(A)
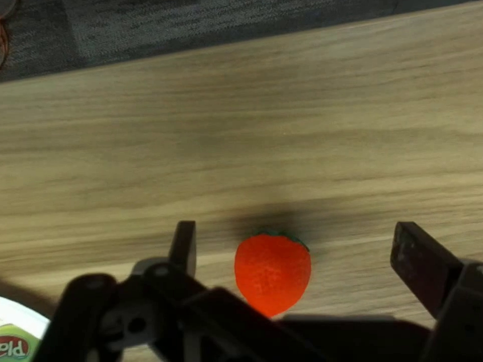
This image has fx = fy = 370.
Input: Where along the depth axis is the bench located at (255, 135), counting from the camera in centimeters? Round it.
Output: 21
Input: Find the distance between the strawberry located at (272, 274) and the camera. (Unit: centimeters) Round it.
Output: 20
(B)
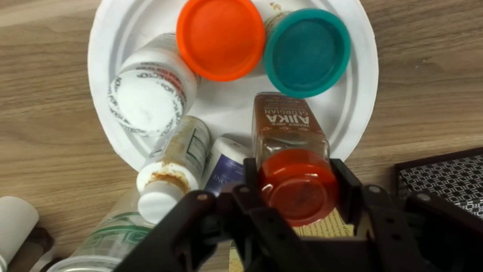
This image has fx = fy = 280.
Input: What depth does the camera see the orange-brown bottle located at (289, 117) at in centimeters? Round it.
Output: 18
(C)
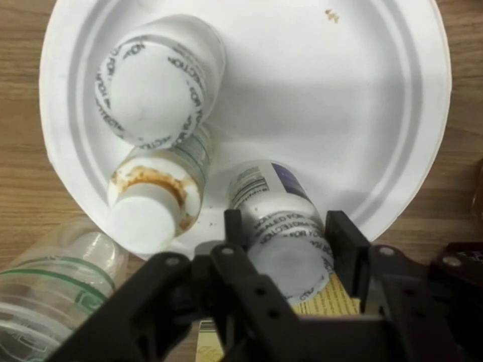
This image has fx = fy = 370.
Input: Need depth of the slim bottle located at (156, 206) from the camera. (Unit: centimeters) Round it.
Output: 14
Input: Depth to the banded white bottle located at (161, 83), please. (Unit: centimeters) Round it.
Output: 13
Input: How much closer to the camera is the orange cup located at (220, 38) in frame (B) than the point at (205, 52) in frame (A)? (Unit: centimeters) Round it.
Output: 4
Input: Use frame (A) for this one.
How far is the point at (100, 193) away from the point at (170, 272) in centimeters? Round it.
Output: 13
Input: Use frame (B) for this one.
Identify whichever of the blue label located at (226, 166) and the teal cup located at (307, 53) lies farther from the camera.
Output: blue label
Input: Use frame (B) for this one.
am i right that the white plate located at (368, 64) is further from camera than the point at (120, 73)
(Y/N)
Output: Y
